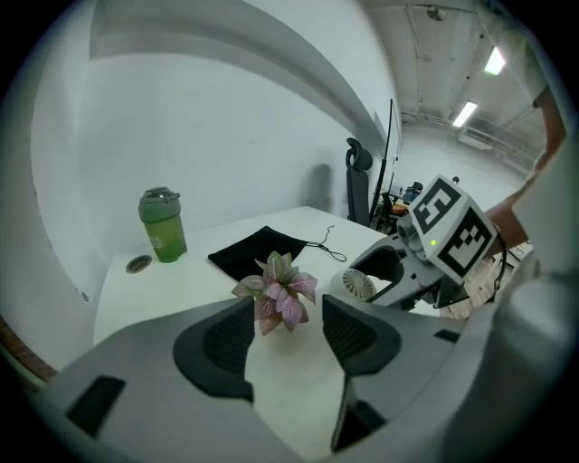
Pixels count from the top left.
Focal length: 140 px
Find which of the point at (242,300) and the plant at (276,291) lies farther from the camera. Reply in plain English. Seen from the camera, of the point at (242,300) and the plant at (276,291) the further one is the plant at (276,291).
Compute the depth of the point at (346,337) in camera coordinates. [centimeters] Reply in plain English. The point at (346,337) lies at roughly 6.4 centimeters from the camera.
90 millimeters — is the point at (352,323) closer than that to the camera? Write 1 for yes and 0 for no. 1
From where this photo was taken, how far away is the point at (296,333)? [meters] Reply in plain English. The range from the camera to the point at (296,333) is 0.159 meters.
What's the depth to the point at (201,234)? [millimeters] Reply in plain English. The point at (201,234) has a depth from the camera of 373 millimeters.
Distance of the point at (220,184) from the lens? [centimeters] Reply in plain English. Measured from the camera, the point at (220,184) is 45.2 centimeters away.
